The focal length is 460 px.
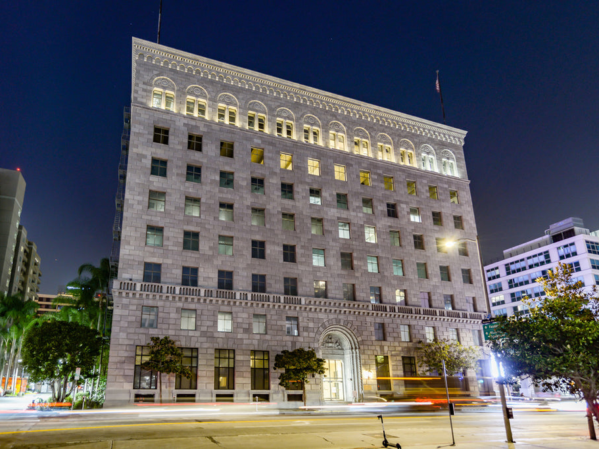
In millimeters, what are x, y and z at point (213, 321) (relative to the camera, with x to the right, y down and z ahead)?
(-7988, 9034, 42480)

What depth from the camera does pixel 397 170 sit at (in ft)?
193

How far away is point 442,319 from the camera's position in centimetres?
5375

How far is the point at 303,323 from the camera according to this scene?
4647cm

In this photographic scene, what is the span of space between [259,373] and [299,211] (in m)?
17.8

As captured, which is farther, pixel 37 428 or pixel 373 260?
pixel 373 260

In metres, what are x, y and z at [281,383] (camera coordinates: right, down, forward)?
(-1.67, 14.47, 41.44)

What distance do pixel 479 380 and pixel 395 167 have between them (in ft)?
93.0

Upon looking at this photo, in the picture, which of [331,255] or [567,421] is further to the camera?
[331,255]

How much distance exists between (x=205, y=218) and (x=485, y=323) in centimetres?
3045

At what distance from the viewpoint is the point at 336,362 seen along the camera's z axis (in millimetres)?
49159

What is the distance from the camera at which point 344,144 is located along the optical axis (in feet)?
187

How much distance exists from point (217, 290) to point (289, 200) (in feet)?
44.3

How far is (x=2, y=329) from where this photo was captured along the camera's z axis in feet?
252

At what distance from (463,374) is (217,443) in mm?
42404

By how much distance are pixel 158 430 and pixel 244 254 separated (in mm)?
26068

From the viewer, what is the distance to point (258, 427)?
23128mm

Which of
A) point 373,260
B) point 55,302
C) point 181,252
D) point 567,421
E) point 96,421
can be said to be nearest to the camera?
point 96,421

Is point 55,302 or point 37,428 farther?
point 55,302

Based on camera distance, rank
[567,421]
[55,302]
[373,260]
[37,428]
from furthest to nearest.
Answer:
[55,302] → [373,260] → [567,421] → [37,428]

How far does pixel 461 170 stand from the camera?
6440 cm

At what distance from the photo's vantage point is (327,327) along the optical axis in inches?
1879

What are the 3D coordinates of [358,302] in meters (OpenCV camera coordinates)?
(6.38, 8.53, 49.44)
